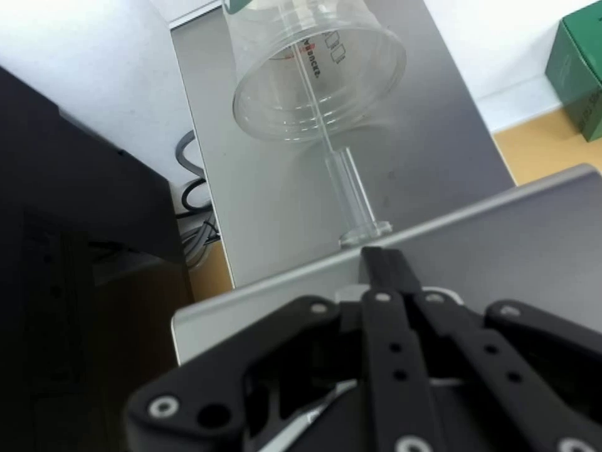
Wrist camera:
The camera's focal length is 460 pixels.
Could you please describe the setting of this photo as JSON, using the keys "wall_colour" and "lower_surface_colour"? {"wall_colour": "white", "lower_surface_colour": "light brown"}
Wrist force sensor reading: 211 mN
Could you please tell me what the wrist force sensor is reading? The wrist force sensor is reading 211 mN.
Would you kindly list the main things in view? Clear cup, clear tube, grey metal panels, cables, green box, black gripper
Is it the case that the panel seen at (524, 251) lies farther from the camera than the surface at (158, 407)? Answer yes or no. Yes
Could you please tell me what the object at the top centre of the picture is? A clear plastic cup
